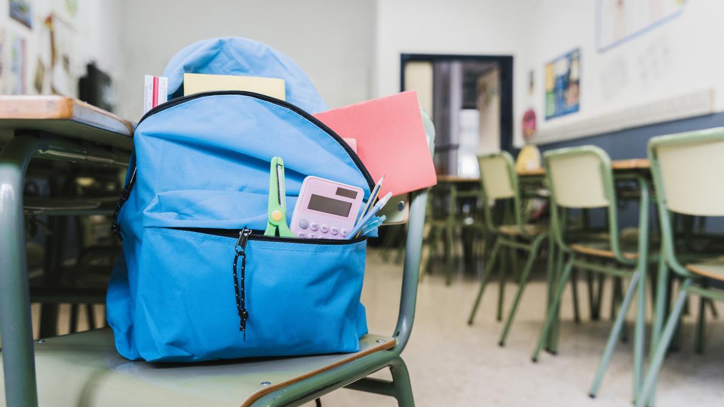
What's the 3D distance the green scissors at pixel 277,202 to the blue backpack at pixel 224,222?
Around 69 millimetres.
For this image, determine the depth of the blue backpack.
Around 835 millimetres.
Report the depth value at the pink folder.
Around 1016 millimetres.
How far is the green scissors from where the picture was taken?
Around 859 millimetres.
Give an estimate of the distance between the blue pen at pixel 368,216 and the pink folder at pixel 388,140.
Around 163 millimetres.
